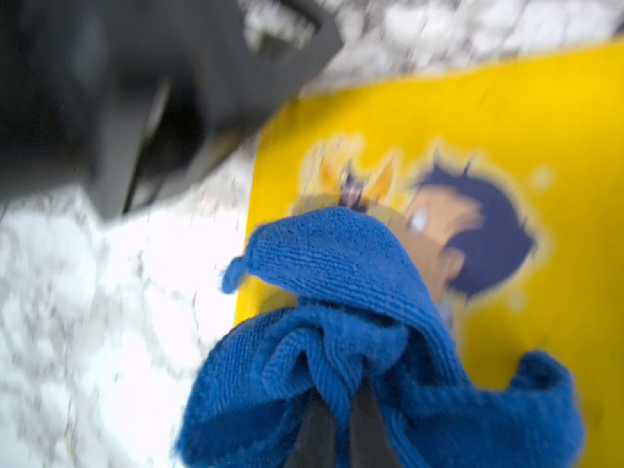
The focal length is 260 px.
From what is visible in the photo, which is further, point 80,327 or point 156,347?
point 80,327

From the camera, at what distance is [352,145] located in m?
0.114

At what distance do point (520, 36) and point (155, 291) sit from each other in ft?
0.684

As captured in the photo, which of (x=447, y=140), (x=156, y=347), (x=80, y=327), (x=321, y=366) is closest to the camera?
(x=321, y=366)

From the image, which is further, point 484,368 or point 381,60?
point 381,60

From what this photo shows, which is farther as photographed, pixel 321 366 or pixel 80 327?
pixel 80 327

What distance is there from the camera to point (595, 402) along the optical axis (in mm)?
72

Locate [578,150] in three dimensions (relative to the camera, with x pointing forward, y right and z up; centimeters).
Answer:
(8.0, 8.9, 2.6)

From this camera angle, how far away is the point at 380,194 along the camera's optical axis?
106 millimetres

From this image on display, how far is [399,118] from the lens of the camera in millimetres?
107

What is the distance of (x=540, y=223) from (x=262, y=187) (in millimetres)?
115

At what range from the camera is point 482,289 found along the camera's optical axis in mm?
88

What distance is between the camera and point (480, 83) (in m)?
0.096

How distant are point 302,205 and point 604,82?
11.5 centimetres

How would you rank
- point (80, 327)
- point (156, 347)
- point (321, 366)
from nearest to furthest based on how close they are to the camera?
1. point (321, 366)
2. point (156, 347)
3. point (80, 327)

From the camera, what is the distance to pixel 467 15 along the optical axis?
0.338 feet

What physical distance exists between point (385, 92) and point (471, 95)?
0.034 metres

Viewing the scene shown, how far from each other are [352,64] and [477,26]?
0.171 ft

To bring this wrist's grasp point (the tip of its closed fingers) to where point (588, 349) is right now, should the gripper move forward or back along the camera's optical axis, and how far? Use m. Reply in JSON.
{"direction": "back", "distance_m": 0.021}

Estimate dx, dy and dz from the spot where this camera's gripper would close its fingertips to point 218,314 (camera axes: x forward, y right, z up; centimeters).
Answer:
(4.4, -5.6, 1.2)

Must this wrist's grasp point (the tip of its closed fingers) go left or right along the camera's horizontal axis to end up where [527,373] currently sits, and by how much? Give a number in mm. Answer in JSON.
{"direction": "right", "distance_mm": 60}

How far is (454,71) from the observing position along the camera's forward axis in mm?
102

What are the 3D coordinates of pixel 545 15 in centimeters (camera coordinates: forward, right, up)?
(9.2, 8.9, 7.8)

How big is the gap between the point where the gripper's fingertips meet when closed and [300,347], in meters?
0.030

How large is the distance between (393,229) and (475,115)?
0.166 ft

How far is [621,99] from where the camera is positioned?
0.077m

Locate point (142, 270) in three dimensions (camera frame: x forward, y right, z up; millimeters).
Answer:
(164, -99, -20)
